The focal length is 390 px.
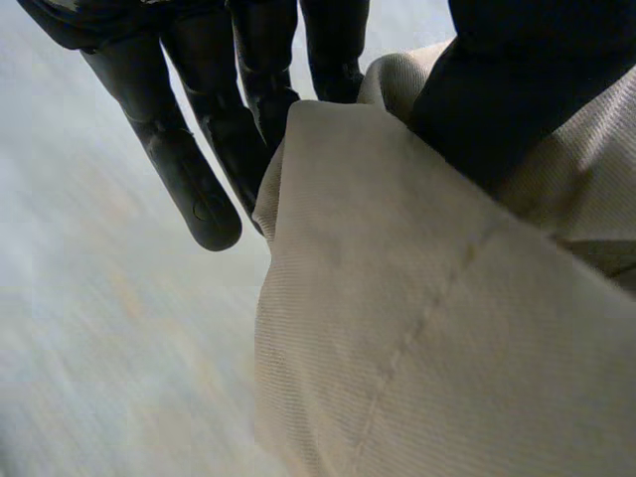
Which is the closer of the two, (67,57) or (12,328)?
(12,328)

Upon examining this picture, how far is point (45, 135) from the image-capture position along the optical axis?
650mm

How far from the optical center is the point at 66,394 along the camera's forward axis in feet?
1.70

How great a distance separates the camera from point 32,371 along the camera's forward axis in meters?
0.53

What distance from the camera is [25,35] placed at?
0.72m

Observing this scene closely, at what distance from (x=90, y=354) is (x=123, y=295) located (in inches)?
3.49

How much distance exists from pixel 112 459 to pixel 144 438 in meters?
0.04

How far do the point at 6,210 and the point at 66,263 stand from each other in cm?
14.2

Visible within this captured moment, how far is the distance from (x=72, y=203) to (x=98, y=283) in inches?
5.71

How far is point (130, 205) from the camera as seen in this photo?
2.001 ft

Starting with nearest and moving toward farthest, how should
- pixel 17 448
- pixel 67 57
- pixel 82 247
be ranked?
pixel 17 448 → pixel 82 247 → pixel 67 57

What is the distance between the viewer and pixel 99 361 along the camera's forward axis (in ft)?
1.75

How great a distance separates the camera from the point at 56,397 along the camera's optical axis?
518 millimetres

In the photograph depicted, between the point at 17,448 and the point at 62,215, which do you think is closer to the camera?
the point at 17,448

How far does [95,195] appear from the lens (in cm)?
61.5

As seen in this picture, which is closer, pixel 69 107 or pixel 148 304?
pixel 148 304

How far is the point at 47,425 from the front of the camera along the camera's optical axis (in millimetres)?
507

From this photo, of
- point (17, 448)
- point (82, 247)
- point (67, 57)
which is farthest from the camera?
point (67, 57)

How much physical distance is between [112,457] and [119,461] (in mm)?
11

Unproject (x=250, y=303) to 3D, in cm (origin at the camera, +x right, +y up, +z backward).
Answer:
(-9.8, -8.9, -56.1)

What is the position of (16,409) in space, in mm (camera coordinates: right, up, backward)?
(-401, -223, -513)

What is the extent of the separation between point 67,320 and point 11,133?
34.9cm

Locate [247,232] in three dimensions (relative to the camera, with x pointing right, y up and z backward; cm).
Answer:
(-10.8, 1.5, -59.5)
